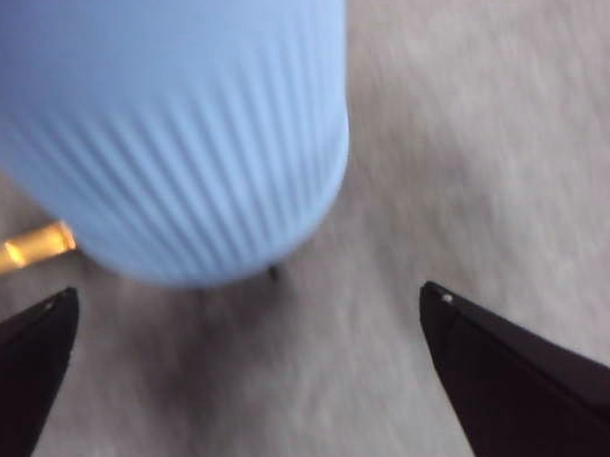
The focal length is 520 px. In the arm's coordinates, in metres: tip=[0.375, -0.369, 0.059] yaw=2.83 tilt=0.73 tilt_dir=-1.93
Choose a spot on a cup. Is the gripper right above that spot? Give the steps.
Cup: pixel (139, 93)
Going straight down, the gripper lands at: (245, 321)
Gap right in the picture ≈ -0.018 m
Gap up in the picture ≈ 0.015 m
Picture right, in the arm's axes = (cos(yaw), sin(yaw)) = (cos(2.83), sin(2.83)) = (-0.952, 0.307)
Picture up, in the arm's axes = (-sin(yaw), cos(yaw)) = (-0.307, -0.952)
Move = gap right × picture right + gap up × picture up = -0.018 × (-0.952, 0.307) + 0.015 × (-0.307, -0.952) = (0.013, -0.020) m
New position = tip + move = (0.375, -0.369) + (0.013, -0.020) = (0.388, -0.389) m
Distance to move = √(0.013² + (-0.020)²) = 0.024 m
Lined up (within 0.02 m)? 0.024 ≥ 0.02, so no
